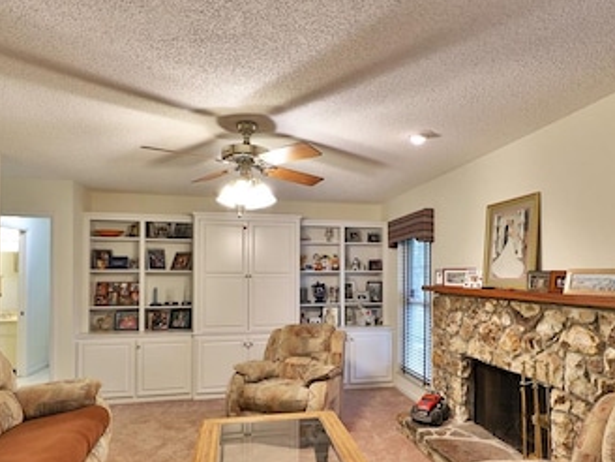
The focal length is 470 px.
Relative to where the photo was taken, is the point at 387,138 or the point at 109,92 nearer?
the point at 109,92

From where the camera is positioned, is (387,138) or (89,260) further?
(89,260)

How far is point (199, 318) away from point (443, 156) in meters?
3.24

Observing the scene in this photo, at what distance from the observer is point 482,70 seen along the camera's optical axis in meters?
2.22

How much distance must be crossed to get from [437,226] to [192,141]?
95.5 inches

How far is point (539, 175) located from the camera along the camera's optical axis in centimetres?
305

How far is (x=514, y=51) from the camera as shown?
2030mm

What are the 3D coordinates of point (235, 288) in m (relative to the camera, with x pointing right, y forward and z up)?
(-0.81, 5.49, -0.69)

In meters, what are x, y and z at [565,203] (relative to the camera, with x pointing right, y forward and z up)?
(1.59, 2.77, 0.16)

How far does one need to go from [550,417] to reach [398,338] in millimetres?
3118

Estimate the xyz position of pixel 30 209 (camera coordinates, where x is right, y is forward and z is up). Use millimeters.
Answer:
(-2807, 5074, 188)

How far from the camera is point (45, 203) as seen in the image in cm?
507

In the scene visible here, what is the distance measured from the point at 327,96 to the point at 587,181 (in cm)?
156

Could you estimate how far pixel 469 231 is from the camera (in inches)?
153

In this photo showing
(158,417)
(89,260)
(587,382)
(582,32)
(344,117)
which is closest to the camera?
(582,32)

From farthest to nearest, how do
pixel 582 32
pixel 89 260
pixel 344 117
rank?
pixel 89 260 > pixel 344 117 > pixel 582 32

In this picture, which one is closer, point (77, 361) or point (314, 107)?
point (314, 107)

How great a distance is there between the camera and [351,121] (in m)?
2.98

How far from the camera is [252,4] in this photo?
5.79 feet

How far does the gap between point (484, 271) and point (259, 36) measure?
2.54 meters

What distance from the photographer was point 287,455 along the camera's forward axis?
8.19 feet

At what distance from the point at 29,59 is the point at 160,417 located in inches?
137

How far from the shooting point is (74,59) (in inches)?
87.9
